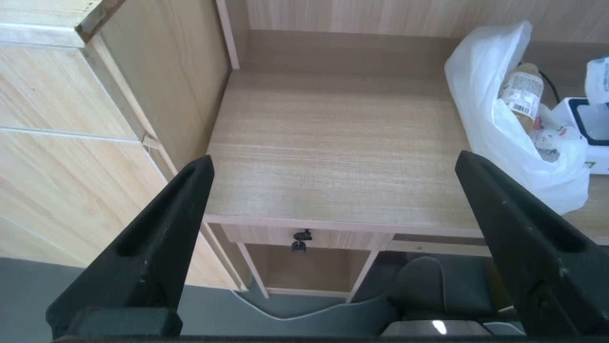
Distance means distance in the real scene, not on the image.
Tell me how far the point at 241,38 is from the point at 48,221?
493 mm

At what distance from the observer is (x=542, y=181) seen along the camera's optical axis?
1.062ft

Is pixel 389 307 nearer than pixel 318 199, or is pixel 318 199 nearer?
pixel 318 199

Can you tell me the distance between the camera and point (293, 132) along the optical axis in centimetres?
47.3

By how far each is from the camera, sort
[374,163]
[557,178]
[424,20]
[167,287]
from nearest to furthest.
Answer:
[167,287], [557,178], [374,163], [424,20]

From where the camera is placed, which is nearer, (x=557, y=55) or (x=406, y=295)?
(x=557, y=55)

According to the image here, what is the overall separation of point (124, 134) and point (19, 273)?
1059 mm

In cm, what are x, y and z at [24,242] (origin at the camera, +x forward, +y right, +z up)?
(75.1, -65.7, -15.0)

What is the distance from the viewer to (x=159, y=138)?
36.2 cm

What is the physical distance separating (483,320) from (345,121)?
830 mm

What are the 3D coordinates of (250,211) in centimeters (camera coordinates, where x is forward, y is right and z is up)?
(40.0, -6.4, -4.2)

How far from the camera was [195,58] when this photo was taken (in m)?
0.429

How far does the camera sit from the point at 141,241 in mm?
89

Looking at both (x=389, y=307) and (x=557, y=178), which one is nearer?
(x=557, y=178)

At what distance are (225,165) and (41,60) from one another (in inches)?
8.81

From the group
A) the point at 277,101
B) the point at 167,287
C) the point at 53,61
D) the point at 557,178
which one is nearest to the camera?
the point at 167,287

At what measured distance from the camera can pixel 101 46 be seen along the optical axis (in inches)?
10.23

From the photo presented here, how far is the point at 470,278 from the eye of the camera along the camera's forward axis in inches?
38.16

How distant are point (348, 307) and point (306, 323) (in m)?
0.130

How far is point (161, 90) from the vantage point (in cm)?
35.5

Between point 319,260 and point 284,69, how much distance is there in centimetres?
54.6

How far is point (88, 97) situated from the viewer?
29.1 cm

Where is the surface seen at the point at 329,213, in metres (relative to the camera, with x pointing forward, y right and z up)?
(0.399, 0.035, -0.044)
